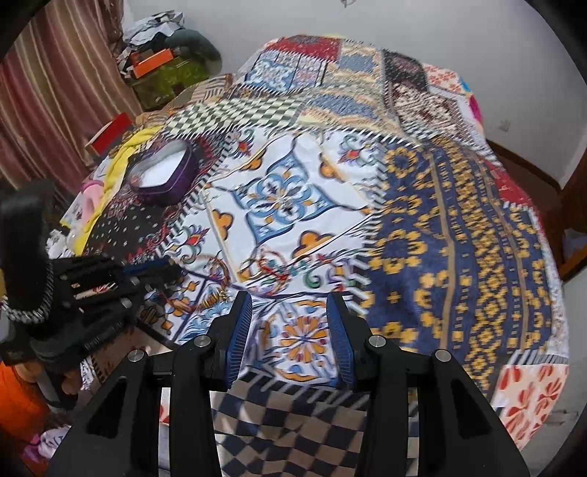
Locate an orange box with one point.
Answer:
(152, 61)

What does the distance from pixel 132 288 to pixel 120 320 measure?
0.03 meters

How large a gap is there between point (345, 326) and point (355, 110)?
0.34 meters

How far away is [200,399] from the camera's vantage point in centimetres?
5.1

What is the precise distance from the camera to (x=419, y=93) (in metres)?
0.45

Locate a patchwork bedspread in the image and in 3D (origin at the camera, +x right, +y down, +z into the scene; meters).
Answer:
(458,228), at (0.132, -0.011, 0.137)

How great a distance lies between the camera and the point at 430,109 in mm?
421

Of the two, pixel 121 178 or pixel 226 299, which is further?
pixel 121 178

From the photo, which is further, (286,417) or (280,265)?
(280,265)

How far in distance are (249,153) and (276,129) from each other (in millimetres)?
46

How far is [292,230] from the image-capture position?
0.691 feet

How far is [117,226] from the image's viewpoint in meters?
0.24

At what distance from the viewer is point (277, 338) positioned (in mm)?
145

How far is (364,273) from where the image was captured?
0.466ft

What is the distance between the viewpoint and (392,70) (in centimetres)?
46.5

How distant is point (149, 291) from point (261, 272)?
3.73 inches

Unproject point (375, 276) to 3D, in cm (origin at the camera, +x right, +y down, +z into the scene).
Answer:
(5.6, 2.1, 13.4)

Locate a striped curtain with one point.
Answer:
(66,80)

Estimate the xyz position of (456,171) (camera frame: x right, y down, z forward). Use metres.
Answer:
(0.172, -0.073, 0.174)

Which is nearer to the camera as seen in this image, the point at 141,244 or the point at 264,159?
the point at 141,244
